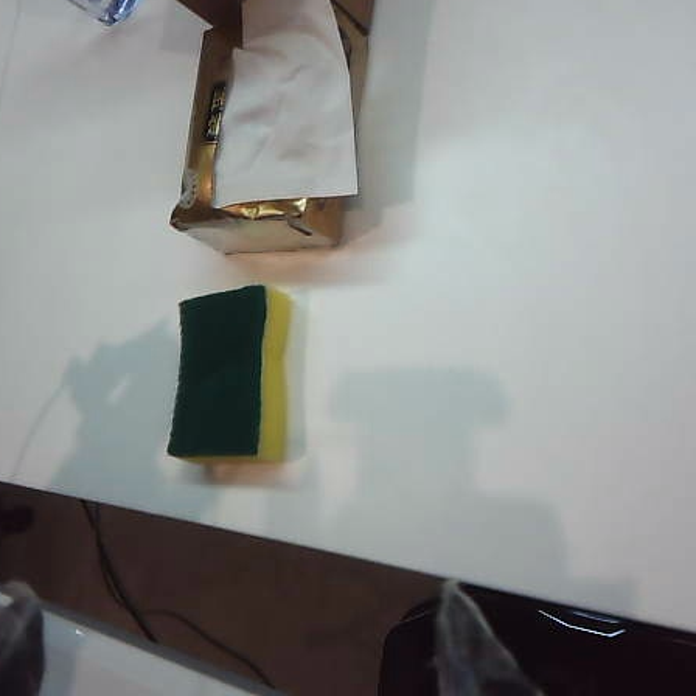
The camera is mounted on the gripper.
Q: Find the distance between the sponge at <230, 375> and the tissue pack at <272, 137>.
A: 14.1 cm.
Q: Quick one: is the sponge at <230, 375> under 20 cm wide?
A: Yes.
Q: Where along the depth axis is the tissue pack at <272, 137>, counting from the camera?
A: 40.0 cm.
